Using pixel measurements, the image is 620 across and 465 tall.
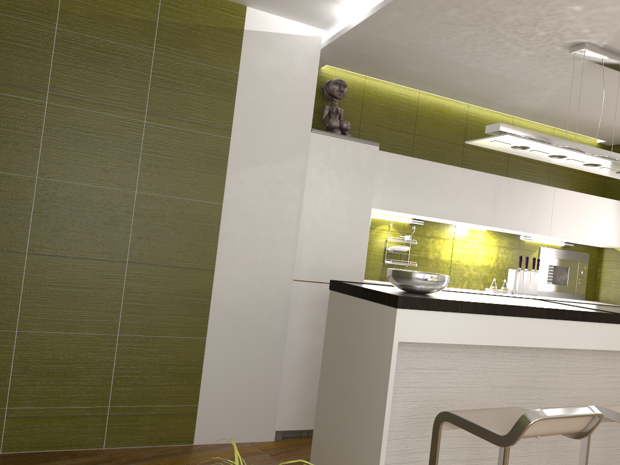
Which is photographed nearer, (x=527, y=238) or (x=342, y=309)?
(x=342, y=309)

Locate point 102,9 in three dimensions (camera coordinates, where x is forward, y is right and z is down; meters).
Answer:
(3.03, -1.17, -1.26)

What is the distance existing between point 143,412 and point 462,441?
5.96ft

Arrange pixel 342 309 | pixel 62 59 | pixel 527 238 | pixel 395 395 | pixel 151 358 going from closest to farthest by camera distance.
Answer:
1. pixel 395 395
2. pixel 342 309
3. pixel 62 59
4. pixel 151 358
5. pixel 527 238

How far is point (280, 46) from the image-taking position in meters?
3.48

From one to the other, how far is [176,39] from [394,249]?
88.4 inches

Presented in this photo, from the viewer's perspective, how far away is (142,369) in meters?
3.17

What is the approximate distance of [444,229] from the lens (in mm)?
4627

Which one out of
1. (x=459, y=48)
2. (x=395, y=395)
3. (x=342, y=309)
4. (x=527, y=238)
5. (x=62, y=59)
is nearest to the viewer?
(x=395, y=395)

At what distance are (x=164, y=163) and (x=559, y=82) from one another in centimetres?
280

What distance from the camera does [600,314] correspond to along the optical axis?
2803 millimetres

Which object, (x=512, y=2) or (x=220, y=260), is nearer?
(x=512, y=2)

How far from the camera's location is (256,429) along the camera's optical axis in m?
3.47

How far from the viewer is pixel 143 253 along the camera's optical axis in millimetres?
3158

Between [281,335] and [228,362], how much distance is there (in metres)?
0.38

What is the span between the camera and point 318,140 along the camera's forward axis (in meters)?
3.61

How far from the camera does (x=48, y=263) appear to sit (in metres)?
2.95

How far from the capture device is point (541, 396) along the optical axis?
293 centimetres

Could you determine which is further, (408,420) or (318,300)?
(318,300)

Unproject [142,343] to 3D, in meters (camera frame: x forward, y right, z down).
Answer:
(3.17, -0.99, 0.66)

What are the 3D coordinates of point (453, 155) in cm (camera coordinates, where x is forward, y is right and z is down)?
(465, 124, -66)

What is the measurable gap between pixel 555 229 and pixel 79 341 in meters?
3.89

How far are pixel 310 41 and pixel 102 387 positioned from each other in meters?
2.51
